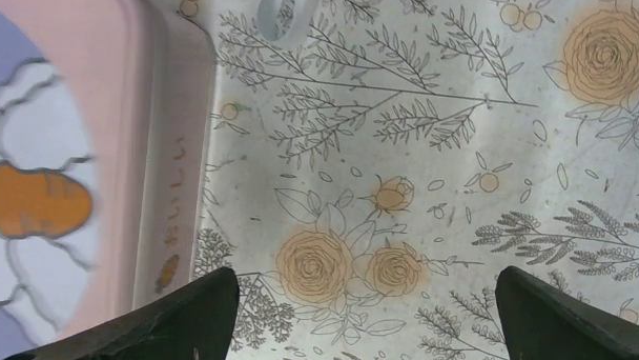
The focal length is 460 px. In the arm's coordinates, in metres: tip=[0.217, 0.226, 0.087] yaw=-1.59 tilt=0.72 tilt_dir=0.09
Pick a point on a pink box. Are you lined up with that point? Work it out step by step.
Pink box: pixel (65, 74)
Spot straight below the gripper: (384, 232)
Offset right in the picture ≈ -0.113 m
Offset up in the picture ≈ 0.070 m
Picture right, in the arm's axes = (cos(yaw), sin(yaw)) = (cos(-1.59), sin(-1.59)) = (-0.019, -1.000)
Picture up, in the arm's axes = (-sin(yaw), cos(yaw)) = (1.000, -0.019)
Move = offset right × picture right + offset up × picture up = -0.113 × (-0.019, -1.000) + 0.070 × (1.000, -0.019) = (0.072, 0.112) m
Goal = tip + move = (0.217, 0.226) + (0.072, 0.112) = (0.289, 0.338) m
Length of the move = √(0.072² + 0.112²) = 0.133 m
Lined up (within 0.02 m)? 0.133 ≥ 0.02, so no
